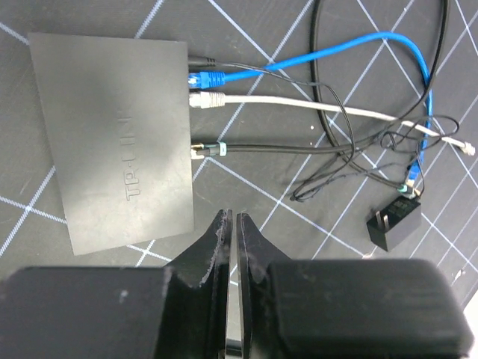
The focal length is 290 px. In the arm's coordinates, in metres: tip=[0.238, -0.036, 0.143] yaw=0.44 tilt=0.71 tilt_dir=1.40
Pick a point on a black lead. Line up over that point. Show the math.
Black lead: pixel (205, 149)
Spot straight below the gripper: (176, 166)
Gap right in the picture ≈ 0.026 m
Gap up in the picture ≈ 0.011 m
Picture right, in the arm's axes = (cos(yaw), sin(yaw)) = (cos(0.44), sin(0.44)) = (0.905, 0.426)
Picture up, in the arm's axes = (-sin(yaw), cos(yaw)) = (-0.426, 0.905)
Move = gap right × picture right + gap up × picture up = 0.026 × (0.905, 0.426) + 0.011 × (-0.426, 0.905) = (0.019, 0.021) m
Goal = tip + move = (0.238, -0.036) + (0.019, 0.021) = (0.257, -0.015) m
Length of the move = √(0.019² + 0.021²) = 0.028 m
Lined up to begin with (within 0.02 m)? 0.028 ≥ 0.02, so no
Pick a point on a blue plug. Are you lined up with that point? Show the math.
Blue plug: pixel (208, 78)
Spot straight below the gripper: (176, 166)
Gap right in the picture ≈ 0.031 m
Gap up in the picture ≈ 0.068 m
Picture right, in the arm's axes = (cos(yaw), sin(yaw)) = (cos(0.44), sin(0.44)) = (0.905, 0.426)
Picture up, in the arm's axes = (-sin(yaw), cos(yaw)) = (-0.426, 0.905)
Move = gap right × picture right + gap up × picture up = 0.031 × (0.905, 0.426) + 0.068 × (-0.426, 0.905) = (-0.001, 0.075) m
Goal = tip + move = (0.238, -0.036) + (-0.001, 0.075) = (0.237, 0.039) m
Length of the move = √((-0.001)² + 0.075²) = 0.075 m
Lined up (within 0.02 m)? 0.075 ≥ 0.02, so no
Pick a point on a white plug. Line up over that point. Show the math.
White plug: pixel (208, 101)
Spot straight below the gripper: (176, 166)
Gap right in the picture ≈ 0.031 m
Gap up in the picture ≈ 0.051 m
Picture right, in the arm's axes = (cos(yaw), sin(yaw)) = (cos(0.44), sin(0.44)) = (0.905, 0.426)
Picture up, in the arm's axes = (-sin(yaw), cos(yaw)) = (-0.426, 0.905)
Move = gap right × picture right + gap up × picture up = 0.031 × (0.905, 0.426) + 0.051 × (-0.426, 0.905) = (0.006, 0.059) m
Goal = tip + move = (0.238, -0.036) + (0.006, 0.059) = (0.244, 0.023) m
Length of the move = √(0.006² + 0.059²) = 0.059 m
Lined up to begin with (within 0.02 m)? 0.059 ≥ 0.02, so no
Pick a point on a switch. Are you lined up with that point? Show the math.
Switch: pixel (113, 134)
Spot straight below the gripper: (176, 166)
Gap right in the picture ≈ -0.046 m
Gap up in the picture ≈ 0.029 m
Picture right, in the arm's axes = (cos(yaw), sin(yaw)) = (cos(0.44), sin(0.44)) = (0.905, 0.426)
Picture up, in the arm's axes = (-sin(yaw), cos(yaw)) = (-0.426, 0.905)
Move = gap right × picture right + gap up × picture up = -0.046 × (0.905, 0.426) + 0.029 × (-0.426, 0.905) = (-0.054, 0.007) m
Goal = tip + move = (0.238, -0.036) + (-0.054, 0.007) = (0.184, -0.029) m
Length of the move = √((-0.054)² + 0.007²) = 0.054 m
Lined up (within 0.02 m)? 0.054 ≥ 0.02, so no
